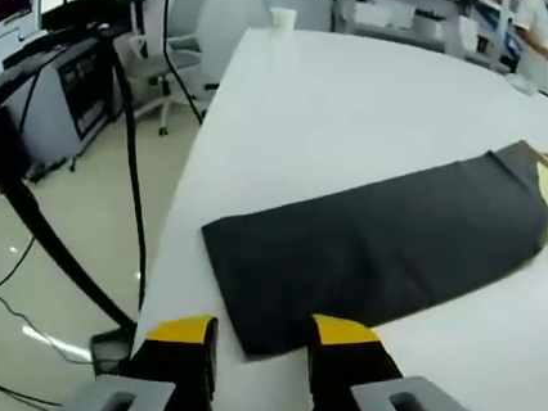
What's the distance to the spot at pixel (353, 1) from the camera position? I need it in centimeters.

Around 152.3 cm.

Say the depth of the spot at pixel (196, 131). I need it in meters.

Roughly 1.766 m from the viewpoint.

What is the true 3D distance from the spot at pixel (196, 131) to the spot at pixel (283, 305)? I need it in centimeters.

Roughly 180.0 cm.

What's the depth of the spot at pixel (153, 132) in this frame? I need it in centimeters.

Roughly 176.1 cm from the viewpoint.

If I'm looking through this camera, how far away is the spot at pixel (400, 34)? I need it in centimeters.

Roughly 164.3 cm.

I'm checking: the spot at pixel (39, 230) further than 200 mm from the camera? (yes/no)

yes

